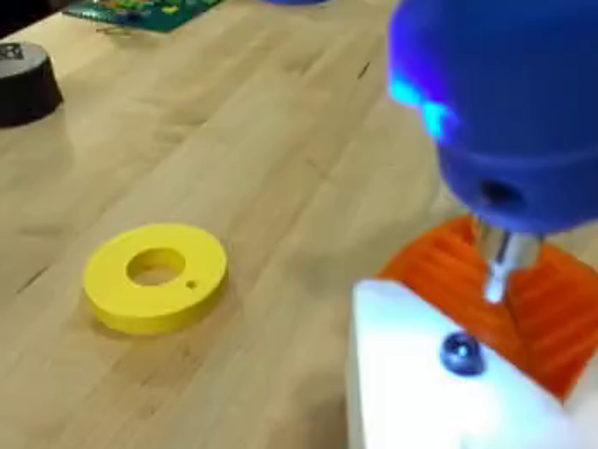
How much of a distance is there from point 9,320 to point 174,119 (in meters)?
0.262

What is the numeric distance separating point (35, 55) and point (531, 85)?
0.606m

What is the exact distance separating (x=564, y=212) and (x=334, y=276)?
33.6cm

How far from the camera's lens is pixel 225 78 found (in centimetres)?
66.6

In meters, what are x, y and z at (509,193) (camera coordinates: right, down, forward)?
(0.031, -0.004, 0.089)

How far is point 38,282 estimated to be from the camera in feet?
1.377

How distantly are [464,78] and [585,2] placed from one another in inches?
0.68

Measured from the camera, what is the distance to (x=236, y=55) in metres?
0.711

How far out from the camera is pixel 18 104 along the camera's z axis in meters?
0.577

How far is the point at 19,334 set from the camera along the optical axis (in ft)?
1.262

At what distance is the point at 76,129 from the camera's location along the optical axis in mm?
579

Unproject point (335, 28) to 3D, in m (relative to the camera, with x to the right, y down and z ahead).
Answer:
(0.047, -0.247, 0.781)

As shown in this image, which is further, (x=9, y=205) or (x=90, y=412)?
(x=9, y=205)

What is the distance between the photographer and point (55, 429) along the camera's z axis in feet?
1.092

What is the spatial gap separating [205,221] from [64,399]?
16.7 centimetres

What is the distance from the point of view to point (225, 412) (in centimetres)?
34.0

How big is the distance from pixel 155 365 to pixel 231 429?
0.063 meters

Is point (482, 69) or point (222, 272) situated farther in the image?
point (222, 272)

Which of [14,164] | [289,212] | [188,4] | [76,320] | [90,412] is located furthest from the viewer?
[188,4]

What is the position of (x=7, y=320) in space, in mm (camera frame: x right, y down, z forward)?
(-178, 59, 394)

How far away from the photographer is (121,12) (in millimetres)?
808

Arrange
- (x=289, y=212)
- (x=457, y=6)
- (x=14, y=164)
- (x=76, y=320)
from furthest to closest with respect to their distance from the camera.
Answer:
(x=14, y=164), (x=289, y=212), (x=76, y=320), (x=457, y=6)

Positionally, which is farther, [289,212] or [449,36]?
[289,212]
